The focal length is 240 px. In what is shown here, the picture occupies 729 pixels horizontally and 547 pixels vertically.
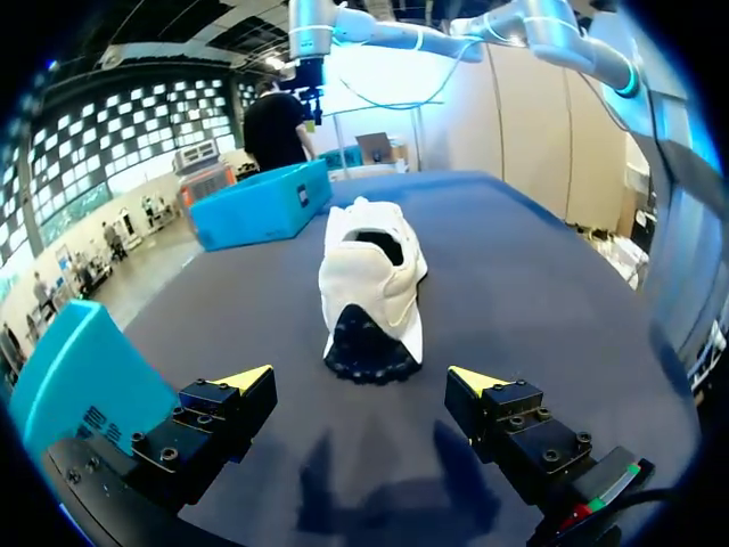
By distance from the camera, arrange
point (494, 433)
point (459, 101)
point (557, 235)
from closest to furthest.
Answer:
point (494, 433)
point (557, 235)
point (459, 101)

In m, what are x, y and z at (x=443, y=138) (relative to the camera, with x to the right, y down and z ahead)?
(0.742, -1.285, 1.847)

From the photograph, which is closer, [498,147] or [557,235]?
[557,235]

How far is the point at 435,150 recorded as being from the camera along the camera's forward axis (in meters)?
1.945

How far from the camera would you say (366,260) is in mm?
158

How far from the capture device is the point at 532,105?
1.329m

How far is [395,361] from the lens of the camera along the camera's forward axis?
19.1cm

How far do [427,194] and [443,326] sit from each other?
53.4cm

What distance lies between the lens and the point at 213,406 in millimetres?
61

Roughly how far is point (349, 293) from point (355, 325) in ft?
0.080

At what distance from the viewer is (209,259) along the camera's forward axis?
52.9 cm

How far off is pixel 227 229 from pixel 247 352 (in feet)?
1.333

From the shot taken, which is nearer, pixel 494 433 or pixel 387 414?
pixel 494 433

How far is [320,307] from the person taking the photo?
0.304 metres

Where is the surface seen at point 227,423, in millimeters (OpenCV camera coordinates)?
(-45, 48, 61)

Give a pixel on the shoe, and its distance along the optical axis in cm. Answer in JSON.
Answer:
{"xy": [371, 285], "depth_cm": 16.4}

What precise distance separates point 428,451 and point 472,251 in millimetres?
311

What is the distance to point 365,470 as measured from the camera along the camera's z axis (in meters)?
0.133
